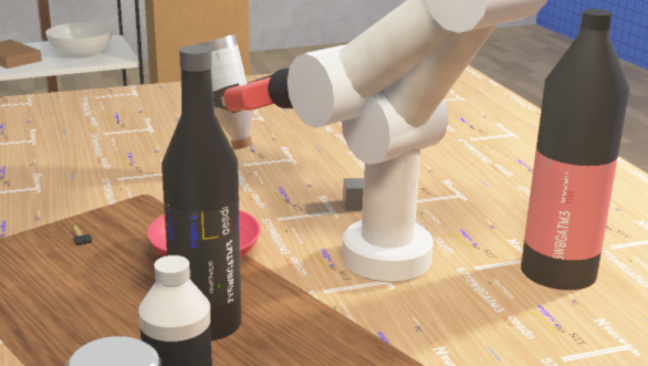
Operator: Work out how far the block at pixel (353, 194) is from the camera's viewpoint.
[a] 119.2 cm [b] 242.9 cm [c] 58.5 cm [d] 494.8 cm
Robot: a
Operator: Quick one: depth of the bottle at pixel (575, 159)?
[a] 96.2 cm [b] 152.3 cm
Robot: a
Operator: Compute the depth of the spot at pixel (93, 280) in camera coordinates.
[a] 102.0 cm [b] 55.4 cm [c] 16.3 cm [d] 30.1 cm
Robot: a
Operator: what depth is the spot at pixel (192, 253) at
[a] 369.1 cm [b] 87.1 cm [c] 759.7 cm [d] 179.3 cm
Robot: b
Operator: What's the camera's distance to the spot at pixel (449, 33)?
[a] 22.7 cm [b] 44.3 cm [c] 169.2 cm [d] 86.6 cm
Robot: d
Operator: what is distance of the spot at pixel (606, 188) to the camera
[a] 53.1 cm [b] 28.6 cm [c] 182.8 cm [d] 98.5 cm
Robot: d
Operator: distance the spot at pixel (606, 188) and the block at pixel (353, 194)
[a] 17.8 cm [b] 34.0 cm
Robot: b
